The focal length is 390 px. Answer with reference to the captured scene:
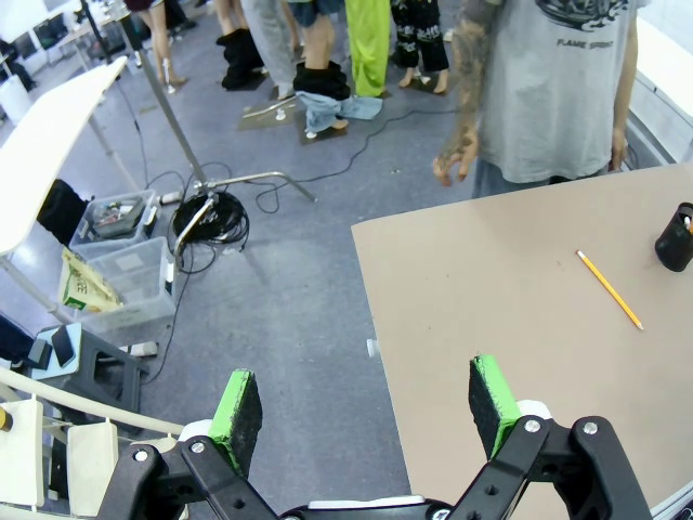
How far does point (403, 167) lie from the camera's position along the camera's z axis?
2014 mm

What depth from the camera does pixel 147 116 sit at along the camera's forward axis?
2850 mm

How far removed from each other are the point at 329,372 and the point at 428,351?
97.5 centimetres

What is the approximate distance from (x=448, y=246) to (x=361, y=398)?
913 mm

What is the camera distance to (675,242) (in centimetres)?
50.1

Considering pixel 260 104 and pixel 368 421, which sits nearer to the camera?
pixel 368 421

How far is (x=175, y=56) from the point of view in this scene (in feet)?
11.71

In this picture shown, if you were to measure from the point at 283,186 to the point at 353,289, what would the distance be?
0.76 meters

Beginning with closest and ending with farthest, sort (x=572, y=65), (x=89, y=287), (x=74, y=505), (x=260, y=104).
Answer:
(x=572, y=65)
(x=74, y=505)
(x=89, y=287)
(x=260, y=104)

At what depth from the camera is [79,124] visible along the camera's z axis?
1.17 metres

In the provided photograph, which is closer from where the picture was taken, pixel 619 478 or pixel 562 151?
pixel 619 478

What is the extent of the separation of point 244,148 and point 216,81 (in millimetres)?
1156

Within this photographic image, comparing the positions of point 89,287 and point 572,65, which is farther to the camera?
point 89,287

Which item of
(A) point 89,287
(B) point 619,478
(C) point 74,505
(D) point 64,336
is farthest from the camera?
(A) point 89,287

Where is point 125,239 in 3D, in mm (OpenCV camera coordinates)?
(-1124, -126, 1780)

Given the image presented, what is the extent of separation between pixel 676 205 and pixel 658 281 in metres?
0.23

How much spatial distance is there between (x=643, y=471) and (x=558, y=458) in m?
0.51

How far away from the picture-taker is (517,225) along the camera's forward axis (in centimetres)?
62.9

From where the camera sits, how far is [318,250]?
1778 mm

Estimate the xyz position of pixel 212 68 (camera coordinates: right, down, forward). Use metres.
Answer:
(-1.212, -1.782, 3.130)

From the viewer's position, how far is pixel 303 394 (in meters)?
1.40

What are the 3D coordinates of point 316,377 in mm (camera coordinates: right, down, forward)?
(-110, 425, 1437)

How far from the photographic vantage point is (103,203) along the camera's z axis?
2004 millimetres
